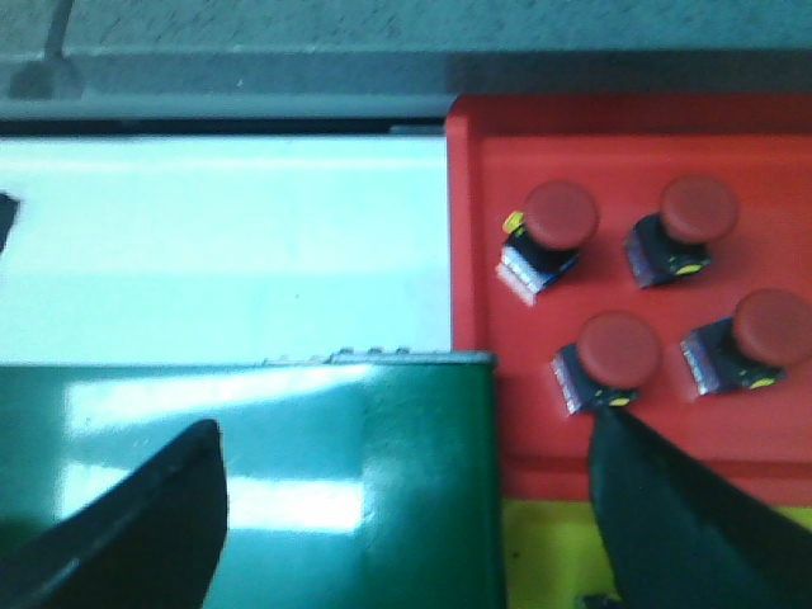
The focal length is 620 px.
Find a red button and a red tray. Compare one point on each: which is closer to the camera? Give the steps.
Red button: at (618, 348), depth: about 29.0 cm
Red tray: at (618, 145), depth: about 41.1 cm
Compare the depths: 29.0 < 41.1
Closer: red button
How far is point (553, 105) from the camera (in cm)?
38.2
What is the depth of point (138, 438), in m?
0.29
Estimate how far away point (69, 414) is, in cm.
29.6
